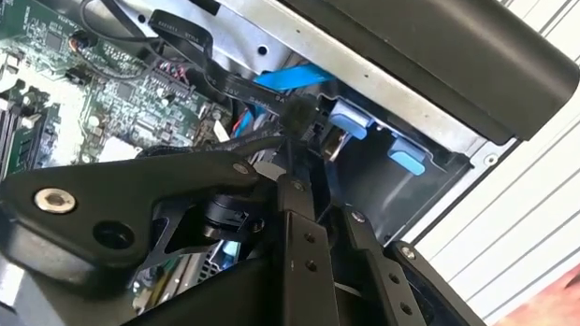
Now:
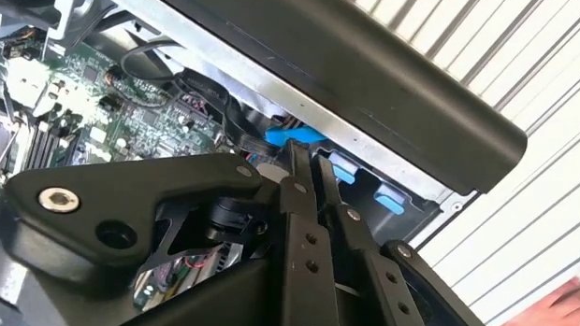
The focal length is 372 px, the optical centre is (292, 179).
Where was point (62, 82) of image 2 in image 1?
[21, 53]
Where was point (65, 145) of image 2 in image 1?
[29, 125]
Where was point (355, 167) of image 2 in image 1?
[365, 120]
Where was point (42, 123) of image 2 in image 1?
[1, 101]
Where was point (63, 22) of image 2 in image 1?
out of view
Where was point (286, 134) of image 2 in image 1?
[280, 76]
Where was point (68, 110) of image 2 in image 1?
[32, 87]
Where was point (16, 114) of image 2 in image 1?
out of view
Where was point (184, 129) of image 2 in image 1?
[164, 103]
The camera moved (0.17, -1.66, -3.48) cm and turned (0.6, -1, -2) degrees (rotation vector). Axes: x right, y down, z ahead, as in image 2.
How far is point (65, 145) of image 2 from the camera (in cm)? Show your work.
Same point in image 1: (29, 125)
Lens distortion: small
Without the rotation = (29, 125) rotated by (-0.6, 1, 2) degrees = (41, 121)
Shift in x = 41 - 65 = -24 px
Pixels from centre = 41 - 292 = -251 px
Depth = (focal length * move right - pixels from centre * move ahead) / shift = (372 * 0.17 - (-251) * (-3.48)) / (-24) = (63.24 - 873.48) / (-24) = -810.24 / (-24) = 33.8 cm
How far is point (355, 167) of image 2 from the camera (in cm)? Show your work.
Same point in image 1: (365, 120)
Lens distortion: small
Without the rotation = (365, 120) rotated by (-0.6, 1, 2) degrees = (374, 126)
Shift in y = 126 - 167 = -41 px
Pixels from centre = 126 - 179 = -53 px
Depth = (focal length * move down - pixels from centre * move ahead) / shift = (372 * (-1.66) - (-53) * (-3.48)) / (-41) = (-617.52 - 184.44) / (-41) = -801.96 / (-41) = 19.6 cm
